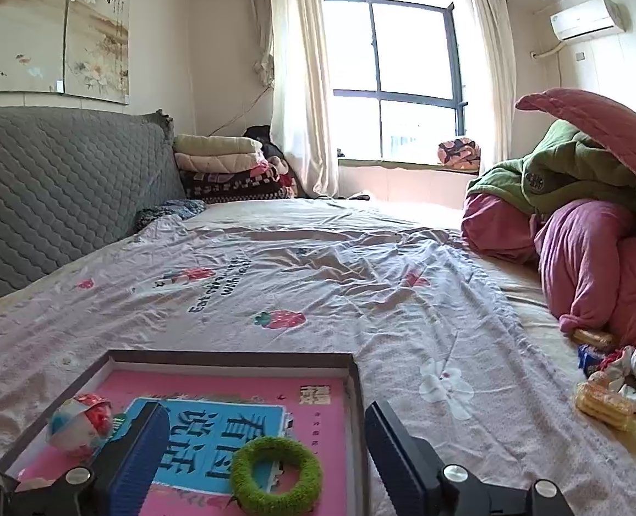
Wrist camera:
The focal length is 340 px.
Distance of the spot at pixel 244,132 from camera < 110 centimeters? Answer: No
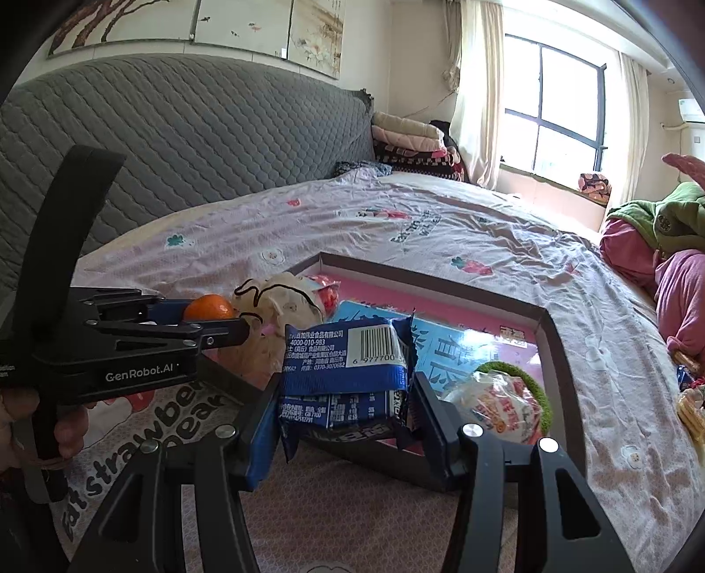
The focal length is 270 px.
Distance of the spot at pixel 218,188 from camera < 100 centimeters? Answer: Yes
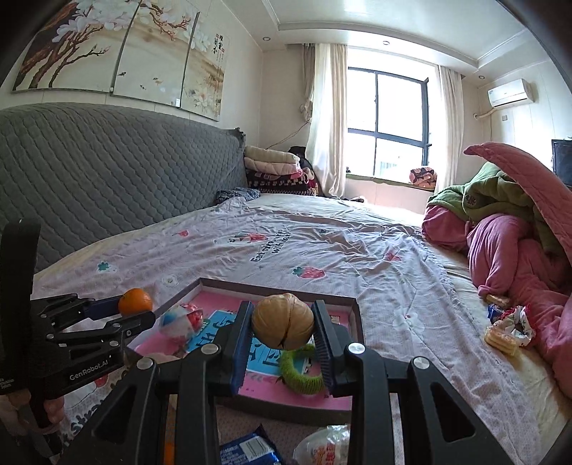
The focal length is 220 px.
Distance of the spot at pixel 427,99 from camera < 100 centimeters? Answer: No
